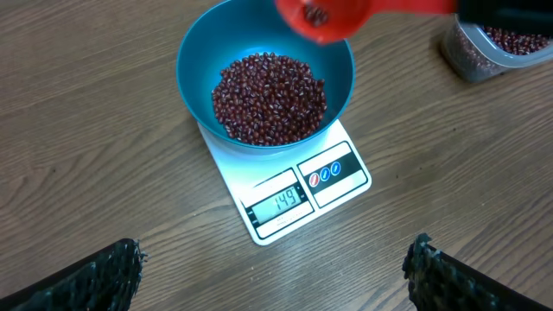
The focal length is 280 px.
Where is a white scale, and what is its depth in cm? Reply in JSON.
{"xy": [289, 185], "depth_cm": 31.8}
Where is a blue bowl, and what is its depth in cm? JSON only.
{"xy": [240, 29], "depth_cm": 31.4}
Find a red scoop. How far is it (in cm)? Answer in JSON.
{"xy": [350, 12], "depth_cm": 17.2}
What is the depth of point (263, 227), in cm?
30.6
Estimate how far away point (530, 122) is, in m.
0.380
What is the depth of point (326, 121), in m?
0.289
